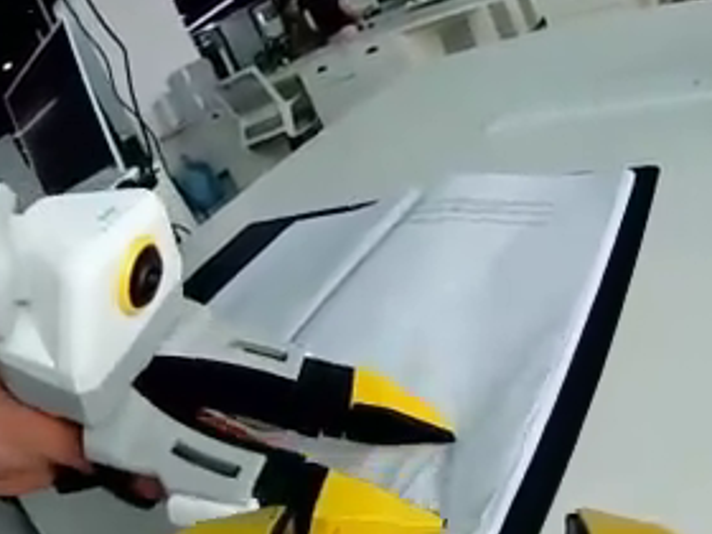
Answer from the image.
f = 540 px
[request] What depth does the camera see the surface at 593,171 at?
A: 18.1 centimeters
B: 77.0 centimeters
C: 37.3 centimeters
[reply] C: 37.3 centimeters
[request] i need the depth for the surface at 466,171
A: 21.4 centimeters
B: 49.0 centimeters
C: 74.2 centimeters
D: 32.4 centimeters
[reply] B: 49.0 centimeters
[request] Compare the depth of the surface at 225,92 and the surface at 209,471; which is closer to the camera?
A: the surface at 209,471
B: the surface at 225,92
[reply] A: the surface at 209,471
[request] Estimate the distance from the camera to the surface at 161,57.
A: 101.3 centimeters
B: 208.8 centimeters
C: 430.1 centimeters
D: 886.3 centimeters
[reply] C: 430.1 centimeters
